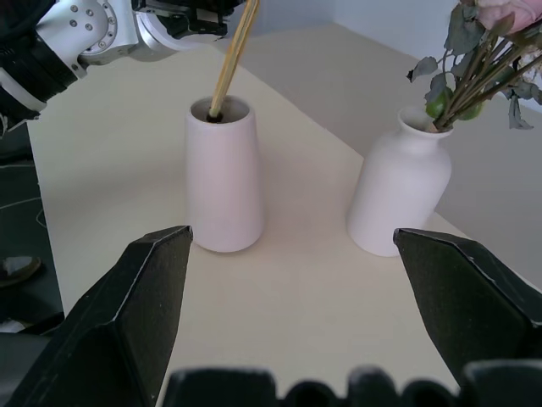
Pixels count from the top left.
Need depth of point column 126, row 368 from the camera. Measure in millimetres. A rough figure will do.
61 mm
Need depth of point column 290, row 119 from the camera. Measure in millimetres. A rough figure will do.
540 mm
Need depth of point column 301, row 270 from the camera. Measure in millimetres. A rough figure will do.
331 mm
